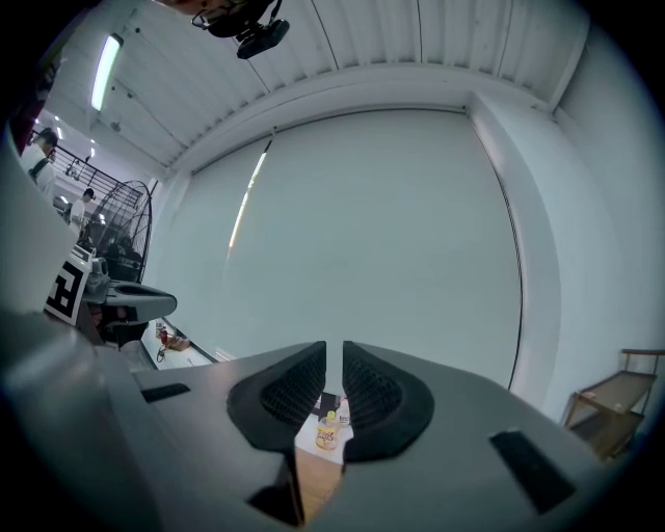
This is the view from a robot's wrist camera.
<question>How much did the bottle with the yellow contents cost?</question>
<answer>Can't tell from the photo.</answer>
<question>What's the spatial distance between the point at 461,201 and the narrow slit @ 247,202 in centimeters? Answer in JSON.</question>
<answer>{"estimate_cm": 142}</answer>
<question>Looking at this photo, what's the depth of the point at 463,185 in centimeters? Answer in JSON.</question>
<answer>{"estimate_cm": 68}</answer>
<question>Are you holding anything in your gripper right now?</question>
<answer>No, my gripper's jaws don't appear to be holding anything.</answer>
<question>The point at 461,201 and the point at 249,206: which is further from the camera? Answer in JSON.</question>
<answer>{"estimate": "point at 249,206"}</answer>
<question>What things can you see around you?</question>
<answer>I can see gripper jaws, a small bottle with yellow contents, a large pale panel, a black-and-white marker, a large round fan-like cage, people in the background, a brown shelf-like stand and a ceiling light.</answer>
<question>Tell me if the narrow slit @ 247,202 is nearer to the camera than 200cm. Answer in JSON.</question>
<answer>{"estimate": true}</answer>
